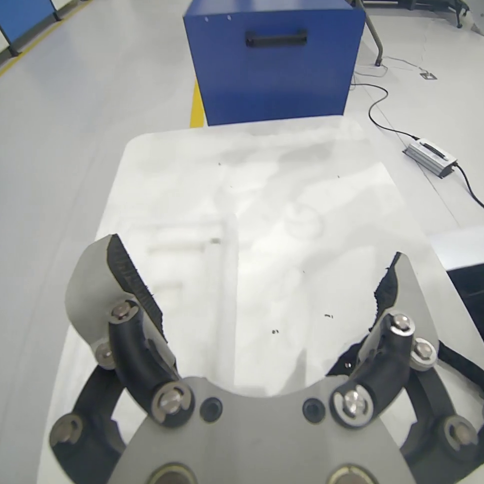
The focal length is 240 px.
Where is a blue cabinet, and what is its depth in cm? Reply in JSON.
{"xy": [273, 47], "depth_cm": 54.1}
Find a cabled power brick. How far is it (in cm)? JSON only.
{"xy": [429, 156], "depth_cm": 134.9}
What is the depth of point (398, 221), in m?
0.443
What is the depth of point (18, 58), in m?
2.622
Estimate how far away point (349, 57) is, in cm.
57.3
